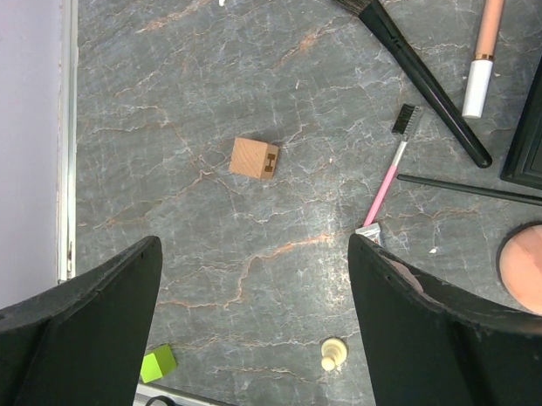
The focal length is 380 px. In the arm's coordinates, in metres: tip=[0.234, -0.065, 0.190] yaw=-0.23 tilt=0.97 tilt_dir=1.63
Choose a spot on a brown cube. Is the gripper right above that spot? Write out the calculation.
Brown cube: pixel (253, 153)
Where the gripper would land: (335, 225)
Error right in the picture ≈ -0.060 m
Error up in the picture ≈ 0.060 m
Picture right, in the arm's axes = (cos(yaw), sin(yaw)) = (cos(-0.23), sin(-0.23)) = (0.974, -0.228)
Picture up, in the arm's axes = (-sin(yaw), cos(yaw)) = (0.228, 0.974)
Move = error right × picture right + error up × picture up = -0.060 × (0.974, -0.228) + 0.060 × (0.228, 0.974) = (-0.045, 0.072) m
New position = tip + move = (0.234, -0.065) + (-0.045, 0.072) = (0.189, 0.007) m
Distance to move = √((-0.045)² + 0.072²) = 0.085 m
Lined up (within 0.02 m)? 0.085 ≥ 0.02, so no
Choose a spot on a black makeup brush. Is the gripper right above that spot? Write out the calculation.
Black makeup brush: pixel (392, 38)
Where the gripper would land: (335, 225)
Error right in the picture ≈ 0.048 m
Error up in the picture ≈ 0.145 m
Picture right, in the arm's axes = (cos(yaw), sin(yaw)) = (cos(-0.23), sin(-0.23)) = (0.974, -0.228)
Picture up, in the arm's axes = (-sin(yaw), cos(yaw)) = (0.228, 0.974)
Move = error right × picture right + error up × picture up = 0.048 × (0.974, -0.228) + 0.145 × (0.228, 0.974) = (0.080, 0.130) m
New position = tip + move = (0.234, -0.065) + (0.080, 0.130) = (0.314, 0.065) m
Distance to move = √(0.080² + 0.130²) = 0.153 m
Lined up (within 0.02 m)? 0.153 ≥ 0.02, so no
